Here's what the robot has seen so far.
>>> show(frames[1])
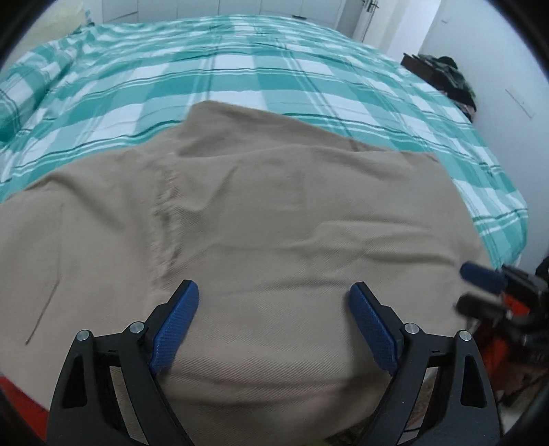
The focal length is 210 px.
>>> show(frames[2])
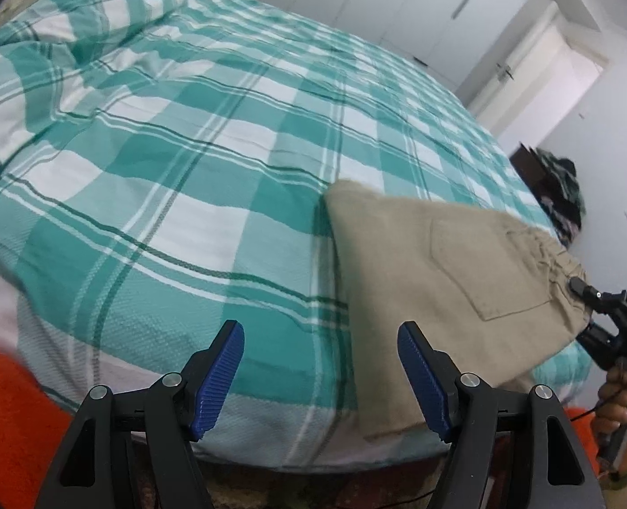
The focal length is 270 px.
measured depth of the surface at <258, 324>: 18.9 centimetres
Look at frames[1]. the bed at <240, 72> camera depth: 28.5 centimetres
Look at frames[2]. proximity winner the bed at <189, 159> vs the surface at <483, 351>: The surface at <483, 351>
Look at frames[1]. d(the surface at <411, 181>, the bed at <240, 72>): 30.8 centimetres
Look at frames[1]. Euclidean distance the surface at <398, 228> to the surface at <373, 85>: 42.3 centimetres
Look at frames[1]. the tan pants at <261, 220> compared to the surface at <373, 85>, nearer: The tan pants at <261, 220>
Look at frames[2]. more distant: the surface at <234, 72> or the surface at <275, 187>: The surface at <234, 72>
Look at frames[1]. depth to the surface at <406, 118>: 31.0 centimetres
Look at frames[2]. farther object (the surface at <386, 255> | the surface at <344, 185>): The surface at <344, 185>
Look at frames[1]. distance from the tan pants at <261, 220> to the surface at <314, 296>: 5.6 centimetres
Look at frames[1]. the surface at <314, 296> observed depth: 10.9 centimetres
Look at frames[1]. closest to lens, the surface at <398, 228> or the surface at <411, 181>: The surface at <398, 228>
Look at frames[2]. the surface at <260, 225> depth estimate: 25.7 centimetres
